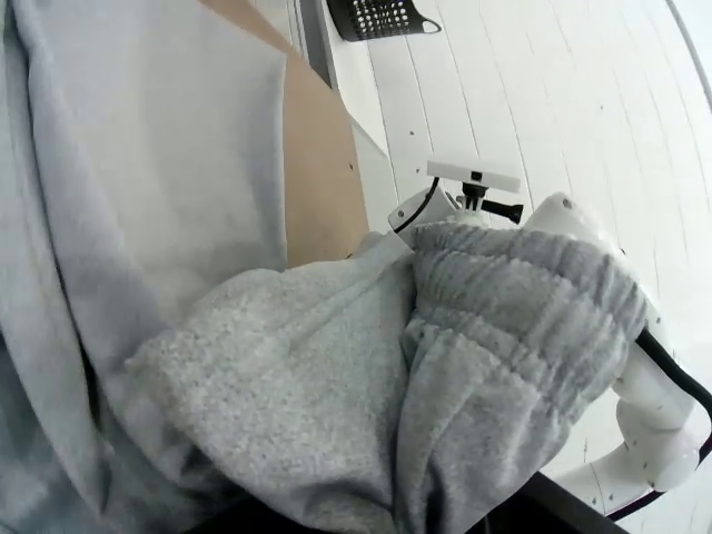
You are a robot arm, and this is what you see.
**Please tell me the depth of point 218,267 as seen from the camera.
A. 0.2 metres B. 0.3 metres C. 0.5 metres**
B

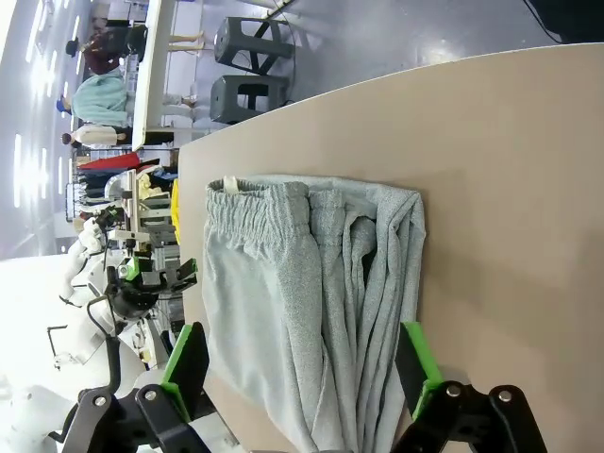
**Please tell me the depth of the pants at 311,312 as seen from the camera.
A. 0.2 metres B. 0.1 metres C. 0.4 metres**
A

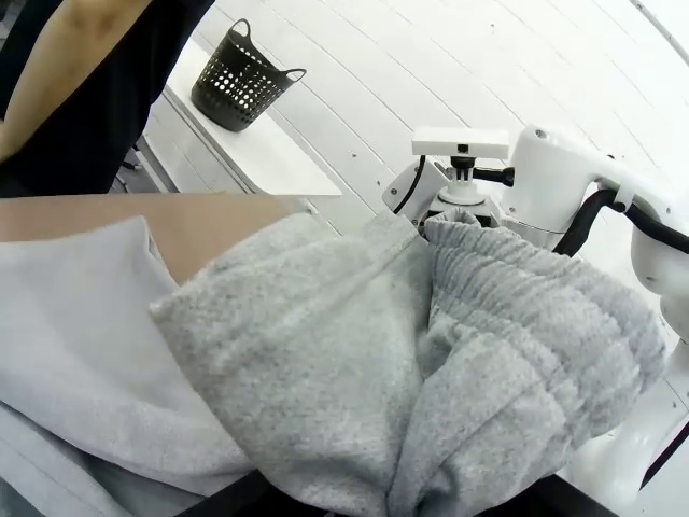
**Please tell me the depth of point 483,124 as seen from the camera.
A. 0.4 metres B. 0.8 metres C. 1.6 metres D. 0.2 metres**
C

